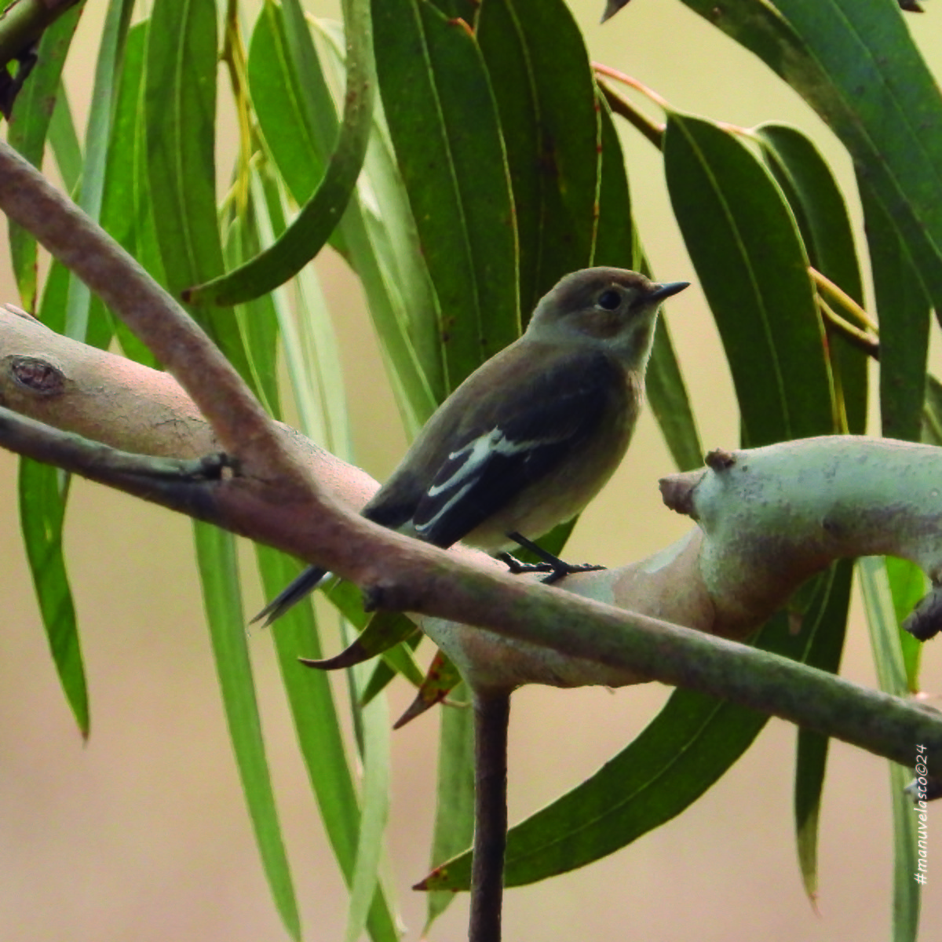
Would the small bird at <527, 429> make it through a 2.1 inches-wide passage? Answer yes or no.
Yes

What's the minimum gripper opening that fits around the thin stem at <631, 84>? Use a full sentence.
To grasp the thin stem at <631, 84>, the gripper must open about 0.1 inches.

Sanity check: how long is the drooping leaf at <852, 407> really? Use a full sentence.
The estimated length of the drooping leaf at <852, 407> is 7.1 inches.

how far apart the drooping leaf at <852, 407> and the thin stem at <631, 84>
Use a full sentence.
A string stretched from the drooping leaf at <852, 407> to the thin stem at <631, 84> would measure 3.6 inches.

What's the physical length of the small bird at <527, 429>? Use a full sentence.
The maximum extent of the small bird at <527, 429> is roughly 4.8 inches.

